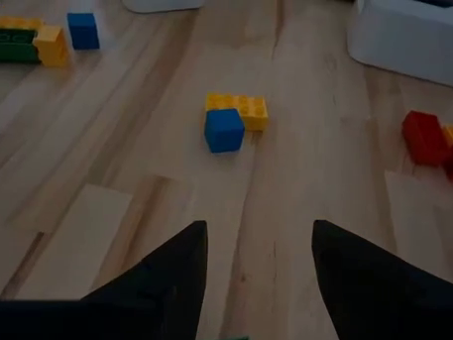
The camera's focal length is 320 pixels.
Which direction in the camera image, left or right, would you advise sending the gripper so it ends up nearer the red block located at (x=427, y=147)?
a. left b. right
b
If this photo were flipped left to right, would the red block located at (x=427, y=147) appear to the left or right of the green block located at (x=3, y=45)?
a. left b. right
a
